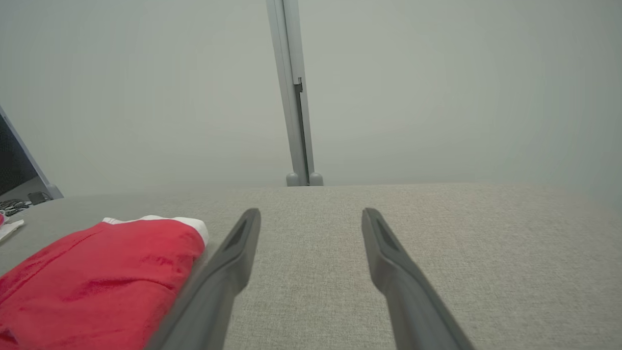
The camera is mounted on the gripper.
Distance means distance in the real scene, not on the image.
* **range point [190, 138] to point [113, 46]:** 11.8 inches
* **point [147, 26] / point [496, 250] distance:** 33.1 inches
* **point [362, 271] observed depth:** 9.5 inches
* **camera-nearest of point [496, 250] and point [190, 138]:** point [496, 250]
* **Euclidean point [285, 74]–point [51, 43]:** 26.6 inches
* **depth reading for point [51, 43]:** 26.7 inches
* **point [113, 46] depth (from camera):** 26.2 inches
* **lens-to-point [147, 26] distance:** 24.9 inches
